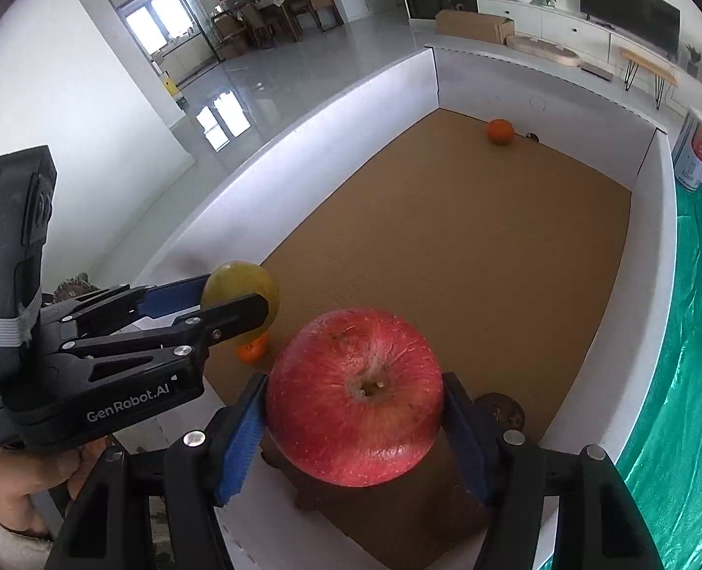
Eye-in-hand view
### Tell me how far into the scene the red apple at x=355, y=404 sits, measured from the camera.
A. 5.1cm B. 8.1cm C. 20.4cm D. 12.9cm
B.

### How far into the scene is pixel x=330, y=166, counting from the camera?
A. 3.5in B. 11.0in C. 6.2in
B.

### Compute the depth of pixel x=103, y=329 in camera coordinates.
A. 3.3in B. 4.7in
B.

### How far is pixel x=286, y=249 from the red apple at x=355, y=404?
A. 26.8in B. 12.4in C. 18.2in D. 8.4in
D.

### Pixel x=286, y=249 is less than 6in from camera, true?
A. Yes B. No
B.

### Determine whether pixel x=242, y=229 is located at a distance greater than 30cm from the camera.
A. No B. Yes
A.

